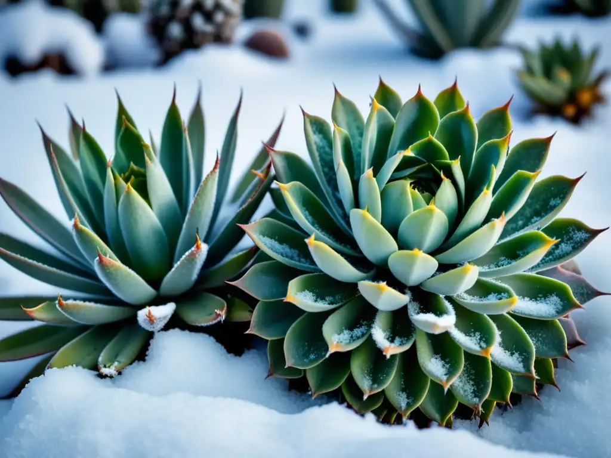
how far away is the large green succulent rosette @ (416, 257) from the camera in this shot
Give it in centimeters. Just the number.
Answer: 41
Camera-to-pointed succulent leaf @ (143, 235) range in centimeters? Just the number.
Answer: 47
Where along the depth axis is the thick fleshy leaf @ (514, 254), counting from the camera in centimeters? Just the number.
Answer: 44
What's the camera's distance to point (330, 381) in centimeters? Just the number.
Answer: 43
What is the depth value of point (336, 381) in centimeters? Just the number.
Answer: 43
